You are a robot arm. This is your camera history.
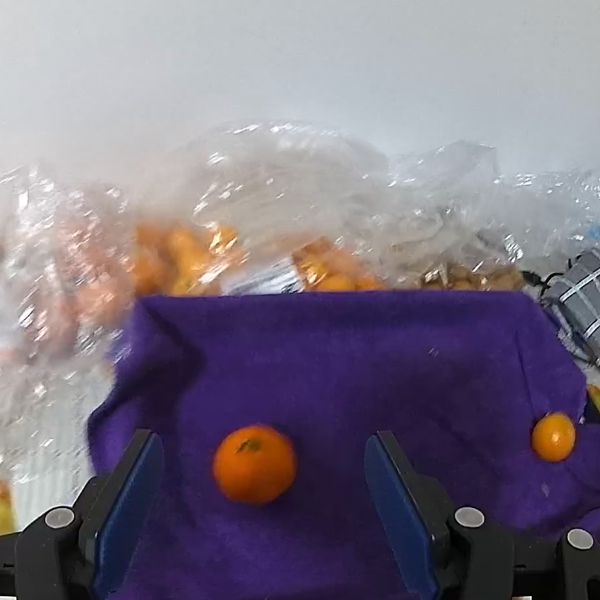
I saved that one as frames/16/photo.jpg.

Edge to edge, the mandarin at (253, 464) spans 4.3 cm.
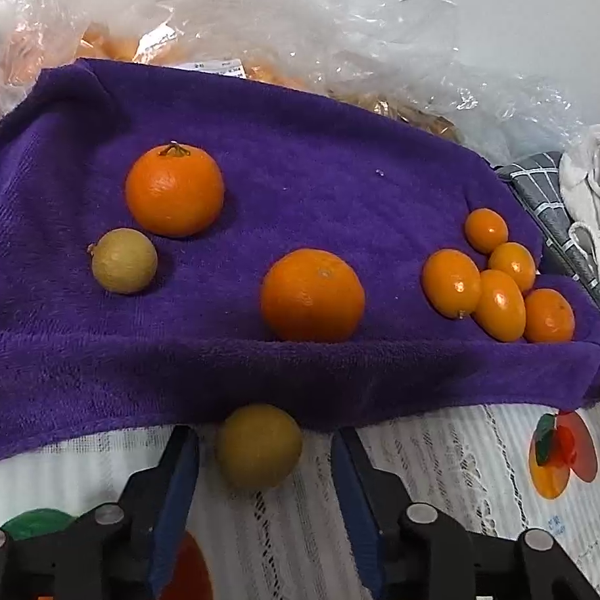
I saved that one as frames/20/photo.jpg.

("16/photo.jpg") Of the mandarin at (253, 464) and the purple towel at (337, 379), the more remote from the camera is the purple towel.
